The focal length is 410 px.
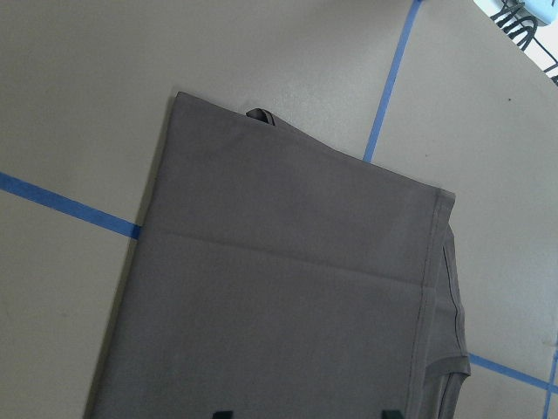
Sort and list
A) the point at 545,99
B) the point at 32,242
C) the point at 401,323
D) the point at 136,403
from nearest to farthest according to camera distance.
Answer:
1. the point at 32,242
2. the point at 136,403
3. the point at 401,323
4. the point at 545,99

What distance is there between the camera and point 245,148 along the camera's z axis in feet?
1.116

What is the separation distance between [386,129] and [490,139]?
6.81 inches

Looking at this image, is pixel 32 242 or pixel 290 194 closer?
pixel 32 242

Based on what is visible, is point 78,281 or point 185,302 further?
point 185,302

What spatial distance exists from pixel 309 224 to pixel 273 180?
2.13 inches

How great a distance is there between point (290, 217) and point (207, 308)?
10.5 cm

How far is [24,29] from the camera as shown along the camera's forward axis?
266mm

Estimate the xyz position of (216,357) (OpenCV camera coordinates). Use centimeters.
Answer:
(-4.9, 11.5, 31.9)

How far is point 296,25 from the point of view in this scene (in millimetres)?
369

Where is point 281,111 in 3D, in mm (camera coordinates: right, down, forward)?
(2, -89, 359)

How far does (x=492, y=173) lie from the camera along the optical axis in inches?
19.76

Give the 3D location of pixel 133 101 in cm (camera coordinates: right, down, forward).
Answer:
(-10.7, -8.1, 29.8)

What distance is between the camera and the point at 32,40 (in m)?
0.268

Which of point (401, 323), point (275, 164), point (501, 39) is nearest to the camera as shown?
point (275, 164)

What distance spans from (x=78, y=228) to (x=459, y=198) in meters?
0.397

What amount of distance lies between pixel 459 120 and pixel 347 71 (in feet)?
0.548

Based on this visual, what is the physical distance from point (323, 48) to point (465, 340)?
0.356 meters

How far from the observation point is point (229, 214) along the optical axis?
33.1 cm

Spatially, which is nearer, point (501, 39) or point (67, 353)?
point (67, 353)

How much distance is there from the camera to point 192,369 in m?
0.310

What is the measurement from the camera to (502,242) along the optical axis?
0.507 meters

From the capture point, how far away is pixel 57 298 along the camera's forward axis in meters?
0.270
